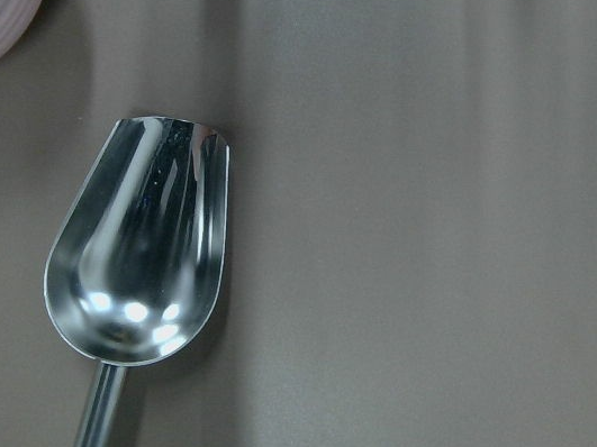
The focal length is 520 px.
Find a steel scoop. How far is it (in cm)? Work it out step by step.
Pixel: (142, 264)
Opposite edges: (49, 258), (199, 333)
Span in pixels = √((199 − 49)² + (333 − 258)²) = 168 px
Actual span ≈ 9.1 cm
Distance from the camera = focal length × actual span ÷ span in pixels = 520 × 9.1 ÷ 168 = 28.2 cm
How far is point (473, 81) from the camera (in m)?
0.299
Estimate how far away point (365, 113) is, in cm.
30.3
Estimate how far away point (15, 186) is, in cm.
31.6
